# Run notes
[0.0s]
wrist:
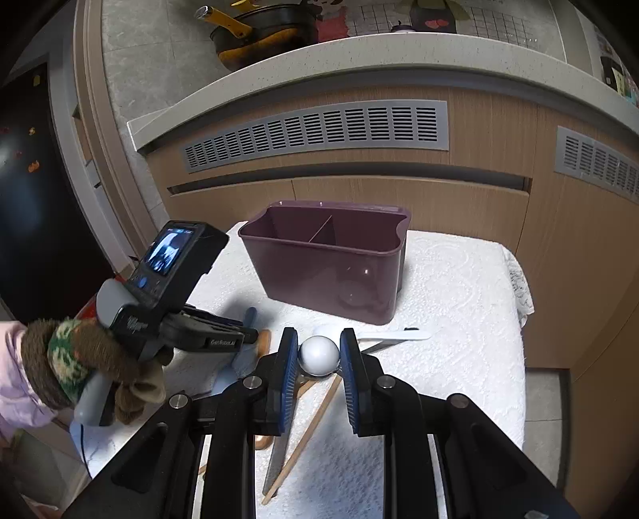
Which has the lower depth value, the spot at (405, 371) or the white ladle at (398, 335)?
the spot at (405, 371)

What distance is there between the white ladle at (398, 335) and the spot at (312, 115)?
13.9in

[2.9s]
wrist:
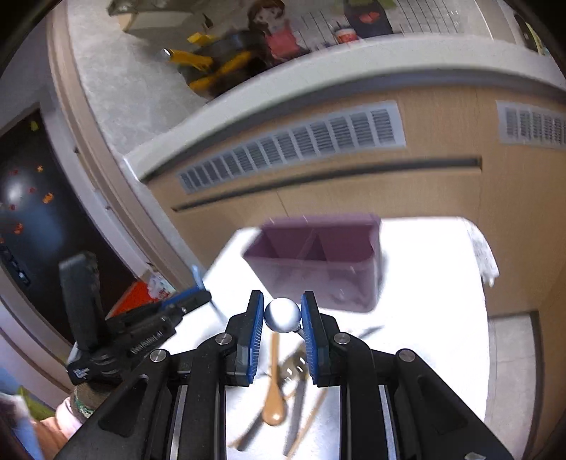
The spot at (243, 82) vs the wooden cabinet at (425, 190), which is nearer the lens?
the wooden cabinet at (425, 190)

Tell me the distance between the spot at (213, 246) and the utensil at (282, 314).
26.3in

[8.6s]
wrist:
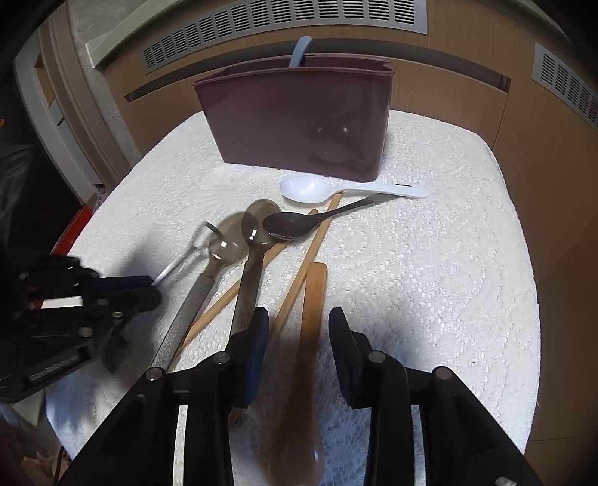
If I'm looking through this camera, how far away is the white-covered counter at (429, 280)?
5.3in

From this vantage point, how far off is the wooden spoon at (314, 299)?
5.4in

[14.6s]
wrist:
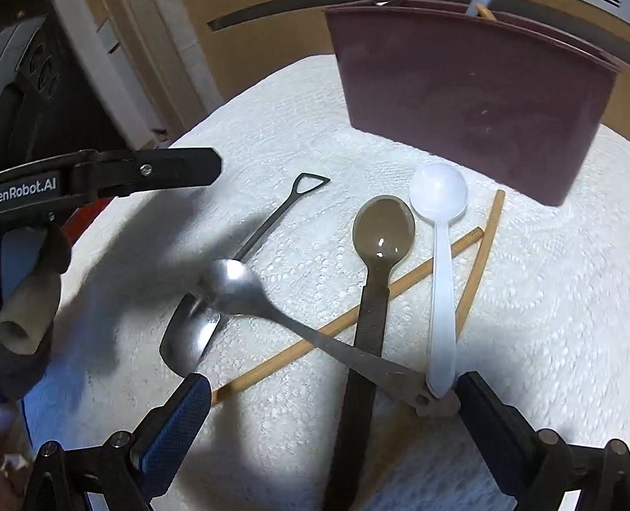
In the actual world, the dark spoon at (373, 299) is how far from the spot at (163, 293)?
5.1in

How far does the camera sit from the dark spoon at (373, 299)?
5.1in

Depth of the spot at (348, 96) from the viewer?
8.0in

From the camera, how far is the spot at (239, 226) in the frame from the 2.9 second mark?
23.8in

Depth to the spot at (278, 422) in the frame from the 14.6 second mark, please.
4.4in

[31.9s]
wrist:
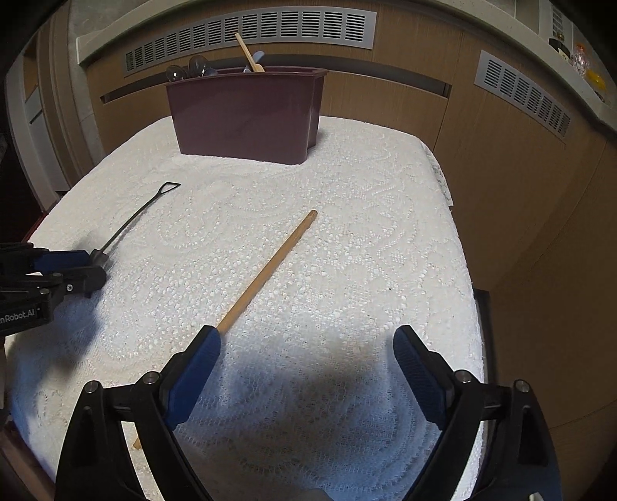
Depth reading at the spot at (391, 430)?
3.7in

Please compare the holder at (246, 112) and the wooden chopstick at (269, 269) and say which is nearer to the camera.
the wooden chopstick

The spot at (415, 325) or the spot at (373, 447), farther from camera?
the spot at (415, 325)

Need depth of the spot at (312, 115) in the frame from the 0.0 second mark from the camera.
13.7in

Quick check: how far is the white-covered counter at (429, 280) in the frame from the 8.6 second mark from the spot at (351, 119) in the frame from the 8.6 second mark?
5.0in

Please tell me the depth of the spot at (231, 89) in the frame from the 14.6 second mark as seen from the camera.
24.4in

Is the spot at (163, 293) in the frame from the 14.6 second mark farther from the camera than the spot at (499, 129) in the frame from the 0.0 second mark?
no

